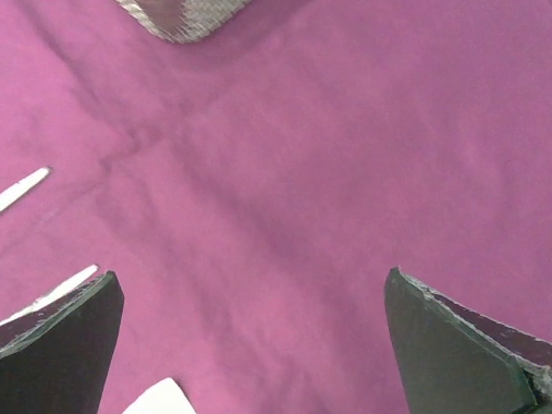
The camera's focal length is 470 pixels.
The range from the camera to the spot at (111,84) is 12.4 in.
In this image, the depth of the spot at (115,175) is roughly 11.8 in.
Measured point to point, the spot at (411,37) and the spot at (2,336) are 11.8 in apart.
